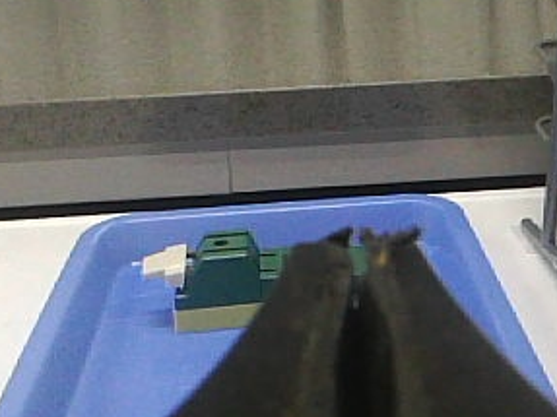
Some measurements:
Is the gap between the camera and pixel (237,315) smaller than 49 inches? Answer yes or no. yes
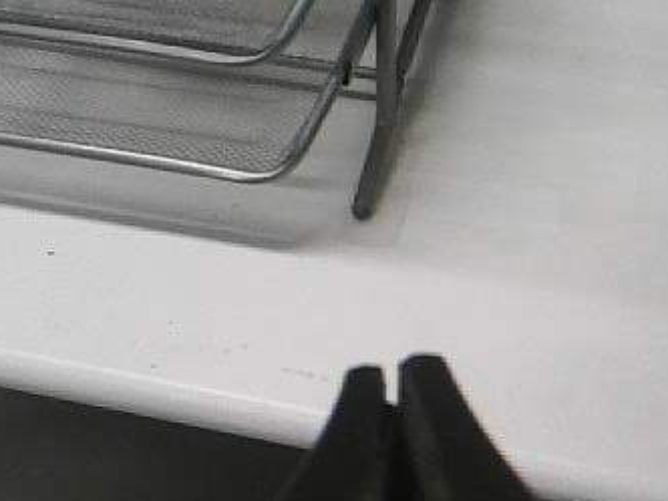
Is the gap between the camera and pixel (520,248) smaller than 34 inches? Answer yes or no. yes
